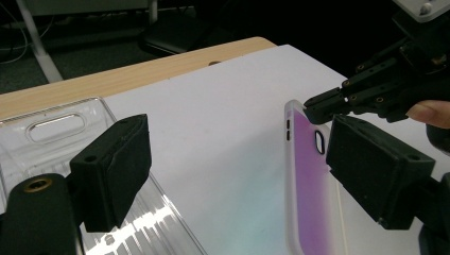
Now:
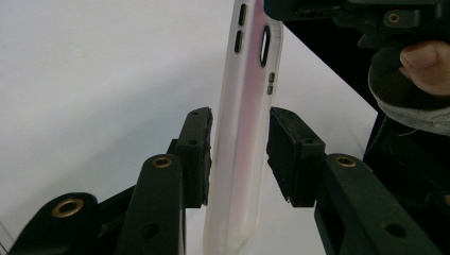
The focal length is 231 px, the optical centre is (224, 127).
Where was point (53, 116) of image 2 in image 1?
[193, 175]
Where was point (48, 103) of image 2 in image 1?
[189, 167]
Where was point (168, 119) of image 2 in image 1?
[268, 175]
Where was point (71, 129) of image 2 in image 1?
[204, 184]
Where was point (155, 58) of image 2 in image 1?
[252, 128]
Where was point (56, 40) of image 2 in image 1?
[189, 124]
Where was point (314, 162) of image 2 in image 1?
on the gripper
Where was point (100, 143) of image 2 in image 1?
[223, 195]
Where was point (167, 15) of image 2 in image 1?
[255, 93]
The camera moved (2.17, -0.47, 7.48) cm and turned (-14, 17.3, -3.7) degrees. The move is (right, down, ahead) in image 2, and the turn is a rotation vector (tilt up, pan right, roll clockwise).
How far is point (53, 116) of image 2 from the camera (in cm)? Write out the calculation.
Match in image 1: (193, 175)
Lens distortion: small
With the camera's turn undone = (193, 175) rotated by (14, -17.3, 3.7) degrees = (116, 115)
Parallax in x = 116 - 53 = 63 px
Pixels from centre = 116 - 224 = -108 px
Depth = (focal length × move right - pixels from centre × move ahead) / parallax = (231 × 2.17 - (-108) × 7.48) / 63 = (501.27 - (-807.84)) / 63 = 1309.11 / 63 = 20.8 cm
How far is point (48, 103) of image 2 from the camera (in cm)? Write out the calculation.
Match in image 1: (189, 167)
Lens distortion: small
With the camera's turn undone = (189, 167) rotated by (14, -17.3, 3.7) degrees = (111, 106)
Parallax in x = 111 - 48 = 63 px
Pixels from centre = 111 - 224 = -113 px
Depth = (focal length × move right - pixels from centre × move ahead) / parallax = (231 × 2.17 - (-113) × 7.48) / 63 = (501.27 - (-845.24)) / 63 = 1346.51 / 63 = 21.4 cm
